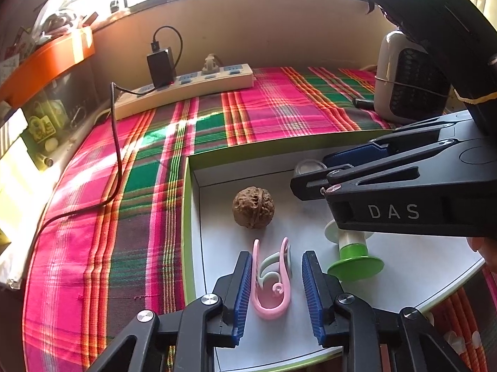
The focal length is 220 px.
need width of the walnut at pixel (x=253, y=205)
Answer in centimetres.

The walnut at pixel (x=253, y=205): about 2.7 cm.

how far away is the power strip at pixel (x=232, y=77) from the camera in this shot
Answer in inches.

Approximately 11.7 in.

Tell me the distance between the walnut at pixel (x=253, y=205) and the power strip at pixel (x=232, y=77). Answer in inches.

Roughly 10.4 in.

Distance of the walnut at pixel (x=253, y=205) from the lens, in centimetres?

Close to 13.5 cm.

